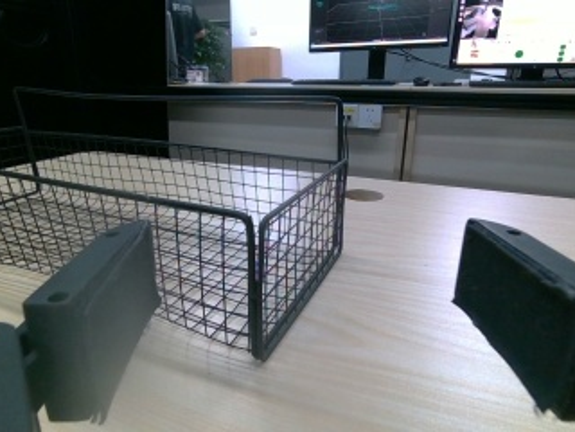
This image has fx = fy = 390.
When point [212, 407] and point [545, 146] are compared by camera distance, the farther is point [545, 146].
In this image, the depth of point [239, 134] is roughly 1.355 metres.
Point [157, 348] sits 0.210 metres from the camera.
